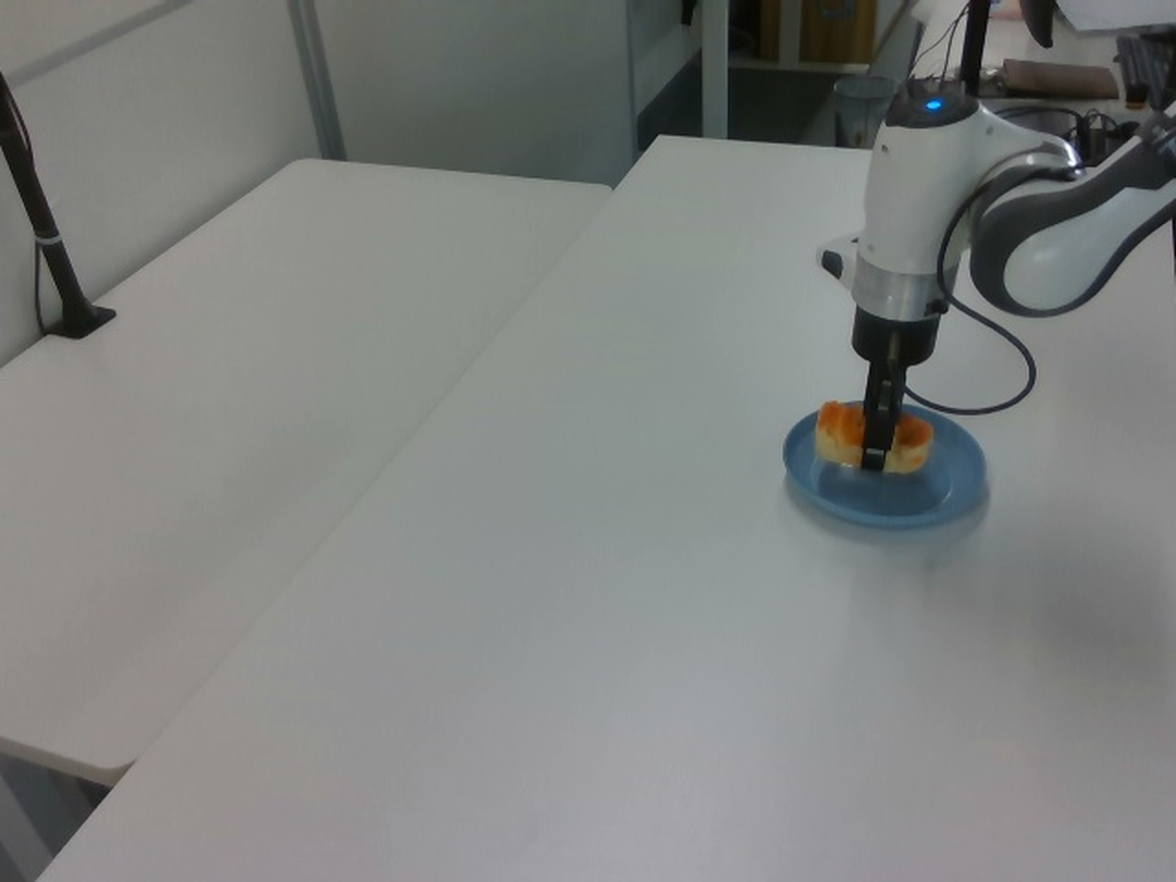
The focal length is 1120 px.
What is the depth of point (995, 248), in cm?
83.7
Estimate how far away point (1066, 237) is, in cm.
81.2
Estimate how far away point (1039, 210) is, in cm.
81.7
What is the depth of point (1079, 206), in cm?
80.6
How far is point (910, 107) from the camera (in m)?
0.89
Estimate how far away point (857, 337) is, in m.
1.02
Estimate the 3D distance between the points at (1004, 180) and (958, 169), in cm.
3.6
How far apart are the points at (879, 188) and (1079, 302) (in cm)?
18.0
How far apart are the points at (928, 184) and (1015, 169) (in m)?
0.07
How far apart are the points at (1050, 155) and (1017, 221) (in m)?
0.10
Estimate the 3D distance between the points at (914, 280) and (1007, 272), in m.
0.12
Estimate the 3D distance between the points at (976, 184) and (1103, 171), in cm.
12.2
